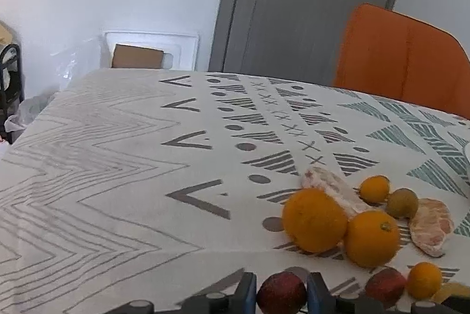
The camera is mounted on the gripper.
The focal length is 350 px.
Can you tell me if the yellow-brown fruit at column 314, row 220 is too wide for a gripper that opens to 0.1m?
no
Is the small dark red fruit at column 282, row 294 closer to the camera or farther from it than the yellow-brown fruit at column 314, row 220?
closer
To get the small dark red fruit at column 282, row 294 to the yellow-brown fruit at column 314, row 220, which way does it have to go in the frame: down or up?
up
For the yellow-brown fruit at column 314, row 220 to end up horizontally centred in the image, which way sideways does it need to move?
left
